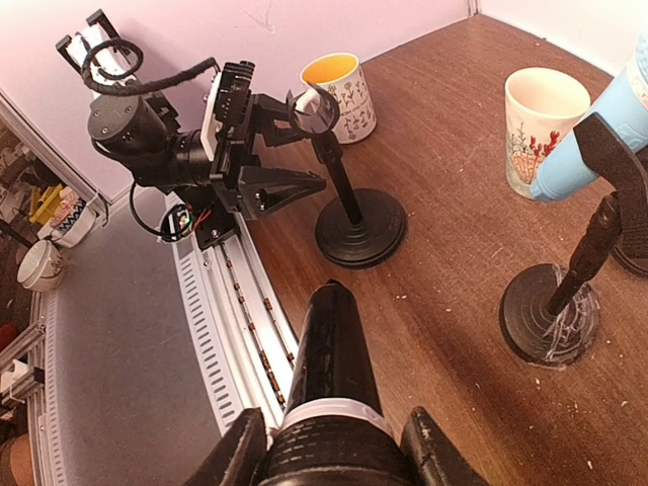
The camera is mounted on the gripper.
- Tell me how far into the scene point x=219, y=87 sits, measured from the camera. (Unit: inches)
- 9.3 inches
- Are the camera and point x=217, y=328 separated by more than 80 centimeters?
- nope
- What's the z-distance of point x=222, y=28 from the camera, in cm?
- 54.2 centimeters
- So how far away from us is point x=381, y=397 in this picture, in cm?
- 31.2 centimeters
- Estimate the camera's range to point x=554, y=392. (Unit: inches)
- 10.1 inches
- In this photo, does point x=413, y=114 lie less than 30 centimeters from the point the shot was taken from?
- nope
